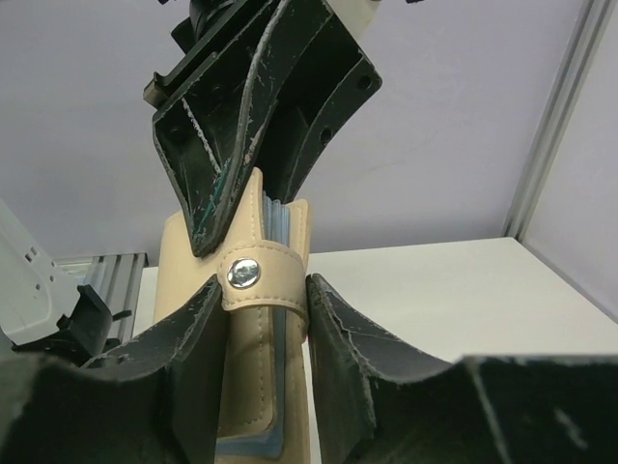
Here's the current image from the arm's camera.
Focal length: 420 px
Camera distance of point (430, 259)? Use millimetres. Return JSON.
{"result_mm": 764}
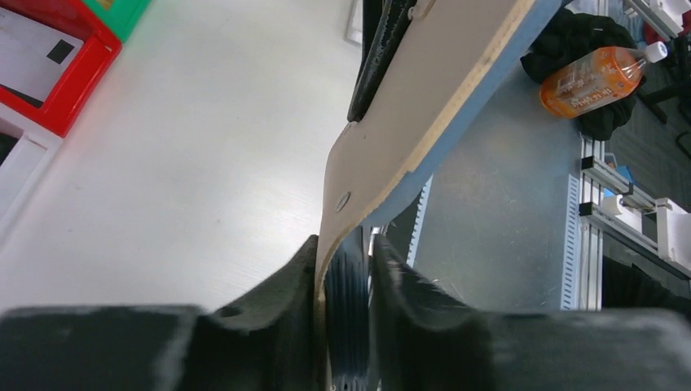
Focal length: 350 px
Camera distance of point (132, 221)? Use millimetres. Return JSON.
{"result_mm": 370}
